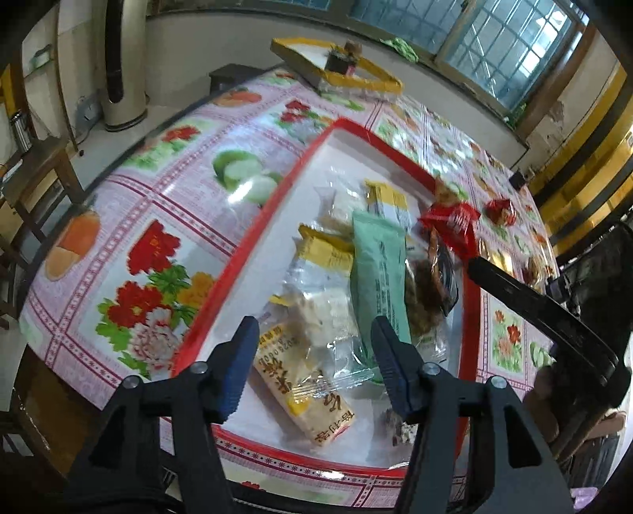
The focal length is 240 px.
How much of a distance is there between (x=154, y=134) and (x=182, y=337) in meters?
0.22

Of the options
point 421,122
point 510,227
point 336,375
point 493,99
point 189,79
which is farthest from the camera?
point 189,79

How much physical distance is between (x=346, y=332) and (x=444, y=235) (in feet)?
0.53

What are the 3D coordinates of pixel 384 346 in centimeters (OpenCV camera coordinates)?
(3.0, 3.6, 9.5)

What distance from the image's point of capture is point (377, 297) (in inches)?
5.98

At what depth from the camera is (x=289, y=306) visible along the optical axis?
0.433 ft

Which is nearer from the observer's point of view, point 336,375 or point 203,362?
point 203,362

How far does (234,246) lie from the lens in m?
0.16

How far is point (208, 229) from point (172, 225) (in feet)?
0.09

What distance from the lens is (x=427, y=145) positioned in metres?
0.41

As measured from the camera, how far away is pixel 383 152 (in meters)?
0.25

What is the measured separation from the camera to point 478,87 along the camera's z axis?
0.89 m

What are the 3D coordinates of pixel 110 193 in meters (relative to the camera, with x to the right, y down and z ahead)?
(-0.159, -0.053, 0.135)

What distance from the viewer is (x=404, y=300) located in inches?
6.67

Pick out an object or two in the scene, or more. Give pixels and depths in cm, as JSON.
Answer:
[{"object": "mint-green pack", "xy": [378, 261], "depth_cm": 16.9}, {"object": "red-rimmed white tray", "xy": [277, 198], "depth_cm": 16.2}]

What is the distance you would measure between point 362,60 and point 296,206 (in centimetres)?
49.3

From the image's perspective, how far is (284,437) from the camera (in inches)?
4.62

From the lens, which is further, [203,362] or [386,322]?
[386,322]
